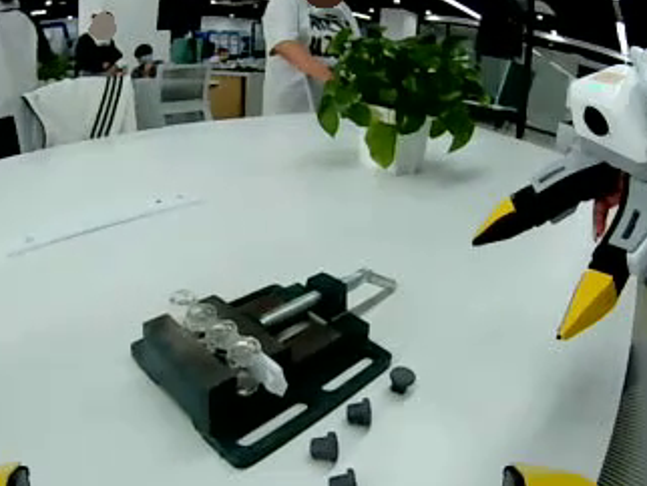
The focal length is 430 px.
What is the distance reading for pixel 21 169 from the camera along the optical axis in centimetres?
74.7

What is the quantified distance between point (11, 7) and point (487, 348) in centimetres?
237.3

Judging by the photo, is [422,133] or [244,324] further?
[422,133]

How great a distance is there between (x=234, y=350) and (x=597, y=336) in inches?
15.31

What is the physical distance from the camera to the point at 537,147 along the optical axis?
1.60 meters

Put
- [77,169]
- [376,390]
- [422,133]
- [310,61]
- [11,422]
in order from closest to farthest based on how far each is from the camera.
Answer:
1. [11,422]
2. [376,390]
3. [77,169]
4. [422,133]
5. [310,61]

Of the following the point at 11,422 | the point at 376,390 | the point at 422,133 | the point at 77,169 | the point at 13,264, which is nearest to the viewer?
the point at 11,422

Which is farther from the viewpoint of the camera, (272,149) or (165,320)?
(272,149)

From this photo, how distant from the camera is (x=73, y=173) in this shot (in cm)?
71.1

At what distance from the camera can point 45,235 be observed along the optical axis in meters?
0.46

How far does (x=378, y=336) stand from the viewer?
0.35 metres

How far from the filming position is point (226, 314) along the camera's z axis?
0.28 m

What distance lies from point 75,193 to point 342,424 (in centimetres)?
57.8

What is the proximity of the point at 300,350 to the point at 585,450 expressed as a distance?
23.2cm

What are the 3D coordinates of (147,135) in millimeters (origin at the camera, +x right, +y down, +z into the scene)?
(-465, -303, 1061)

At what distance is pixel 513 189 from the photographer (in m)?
0.87

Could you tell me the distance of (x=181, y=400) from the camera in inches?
9.60

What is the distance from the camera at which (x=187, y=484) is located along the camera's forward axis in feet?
0.65

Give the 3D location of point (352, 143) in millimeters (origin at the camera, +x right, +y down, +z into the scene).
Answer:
(81, -263, 1108)

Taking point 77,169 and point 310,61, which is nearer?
point 77,169

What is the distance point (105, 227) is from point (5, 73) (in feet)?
5.86

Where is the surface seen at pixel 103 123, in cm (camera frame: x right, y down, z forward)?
(-58.3, -34.3, 101.9)

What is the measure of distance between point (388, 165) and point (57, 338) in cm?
67.2
